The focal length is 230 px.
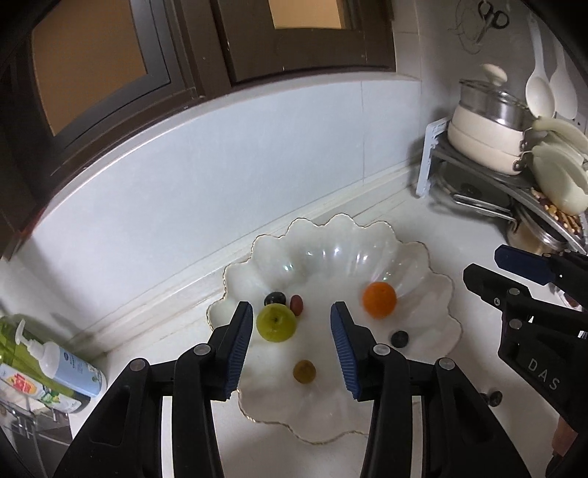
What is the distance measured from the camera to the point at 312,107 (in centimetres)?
25.6

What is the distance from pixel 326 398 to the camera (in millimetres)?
209

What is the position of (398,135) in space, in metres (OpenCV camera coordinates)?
(0.210, -0.225, 0.368)

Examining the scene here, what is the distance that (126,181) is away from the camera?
0.632 feet

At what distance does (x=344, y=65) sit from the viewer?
293 millimetres

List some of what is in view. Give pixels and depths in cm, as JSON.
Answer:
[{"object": "scalloped dish", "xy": [423, 257], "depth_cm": 25.4}]

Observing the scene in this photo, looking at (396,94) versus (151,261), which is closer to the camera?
(151,261)

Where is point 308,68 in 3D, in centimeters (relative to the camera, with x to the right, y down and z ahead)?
(2.7, -28.7, 27.2)

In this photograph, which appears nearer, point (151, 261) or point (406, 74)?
point (151, 261)

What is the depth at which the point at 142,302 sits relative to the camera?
0.953 feet

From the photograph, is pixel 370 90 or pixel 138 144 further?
pixel 370 90

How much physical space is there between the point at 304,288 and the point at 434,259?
0.222 metres

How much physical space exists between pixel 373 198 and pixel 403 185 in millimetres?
103

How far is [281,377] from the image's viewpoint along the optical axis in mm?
233

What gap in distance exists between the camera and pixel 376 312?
0.845 feet

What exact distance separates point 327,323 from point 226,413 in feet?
0.579

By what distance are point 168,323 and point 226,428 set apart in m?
0.194

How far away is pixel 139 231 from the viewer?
0.771ft
